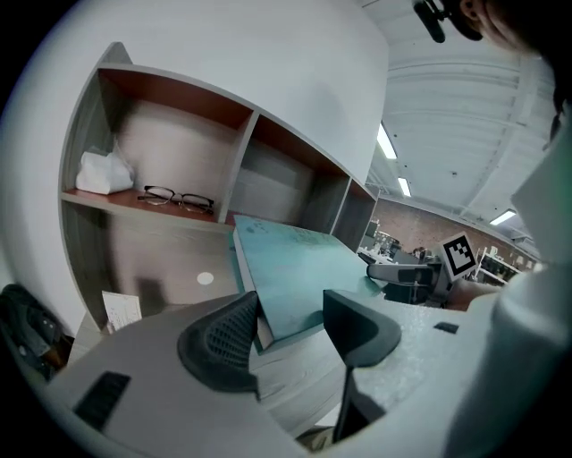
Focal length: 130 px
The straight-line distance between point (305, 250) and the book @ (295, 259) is three centimetres.
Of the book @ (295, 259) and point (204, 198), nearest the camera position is the book @ (295, 259).
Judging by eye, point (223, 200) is twenty-one centimetres from the camera.
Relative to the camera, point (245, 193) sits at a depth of thirty-five centimetres.
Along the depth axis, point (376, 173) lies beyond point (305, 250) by three hundred thirty-nine centimetres.
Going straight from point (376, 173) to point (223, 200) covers four hundred sixty-six centimetres.
